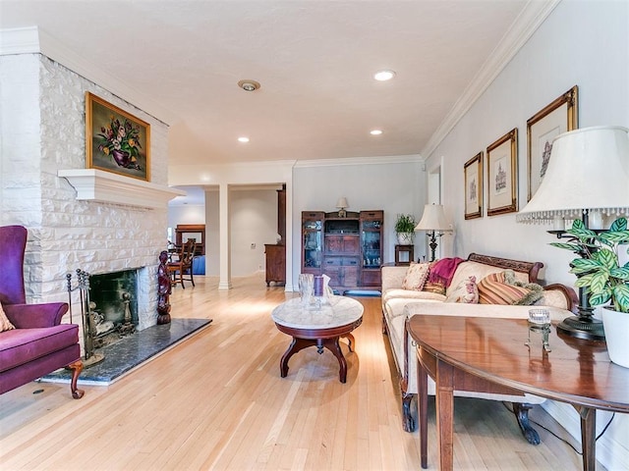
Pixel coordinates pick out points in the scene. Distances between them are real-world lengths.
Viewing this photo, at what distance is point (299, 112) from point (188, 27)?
1.68 meters

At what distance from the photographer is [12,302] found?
2.22 metres

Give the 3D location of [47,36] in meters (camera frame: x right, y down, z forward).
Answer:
(-1.96, -1.46, 2.36)

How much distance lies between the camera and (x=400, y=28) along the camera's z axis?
2254 millimetres

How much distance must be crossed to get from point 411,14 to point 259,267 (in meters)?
7.85

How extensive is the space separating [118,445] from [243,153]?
4709 millimetres

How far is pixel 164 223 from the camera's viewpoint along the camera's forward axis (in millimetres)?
3994

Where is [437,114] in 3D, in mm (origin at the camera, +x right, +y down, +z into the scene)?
(1481, -1457, 3850)

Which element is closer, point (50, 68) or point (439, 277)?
point (50, 68)

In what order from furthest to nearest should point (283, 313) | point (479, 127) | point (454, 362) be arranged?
point (479, 127) > point (283, 313) > point (454, 362)

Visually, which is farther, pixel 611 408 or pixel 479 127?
pixel 479 127

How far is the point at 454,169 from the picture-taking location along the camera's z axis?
395 cm

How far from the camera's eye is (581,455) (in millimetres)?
1589

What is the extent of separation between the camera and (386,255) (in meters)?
6.02

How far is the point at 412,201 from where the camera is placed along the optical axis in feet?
19.7

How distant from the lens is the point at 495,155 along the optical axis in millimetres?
2723

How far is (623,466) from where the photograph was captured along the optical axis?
4.58ft

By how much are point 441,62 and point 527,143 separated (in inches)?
40.3

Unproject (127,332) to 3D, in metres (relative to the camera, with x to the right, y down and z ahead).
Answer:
(-1.97, 1.02, 3.37)

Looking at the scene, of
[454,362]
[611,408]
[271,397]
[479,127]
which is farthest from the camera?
[479,127]

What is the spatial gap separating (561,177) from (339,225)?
4981 millimetres

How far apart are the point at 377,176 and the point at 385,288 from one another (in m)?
2.91
